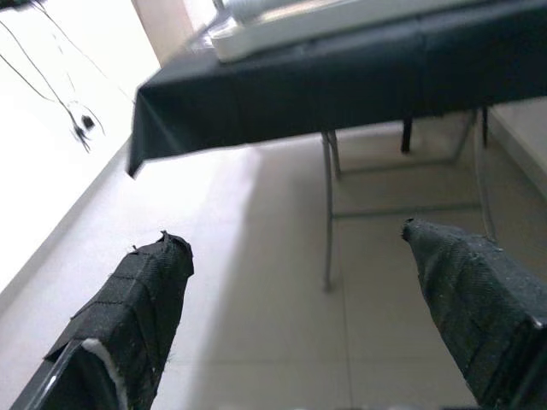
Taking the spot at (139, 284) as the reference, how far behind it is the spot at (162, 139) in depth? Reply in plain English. By about 17.8 inches.
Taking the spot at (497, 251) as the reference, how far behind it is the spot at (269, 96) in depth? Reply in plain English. By about 14.5 inches.
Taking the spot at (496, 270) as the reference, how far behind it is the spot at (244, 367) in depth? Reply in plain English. By about 32.2 inches.
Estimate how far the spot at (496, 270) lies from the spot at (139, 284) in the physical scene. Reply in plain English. My estimate is 2.9 inches.
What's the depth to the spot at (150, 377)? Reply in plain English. 3.0 inches or so.
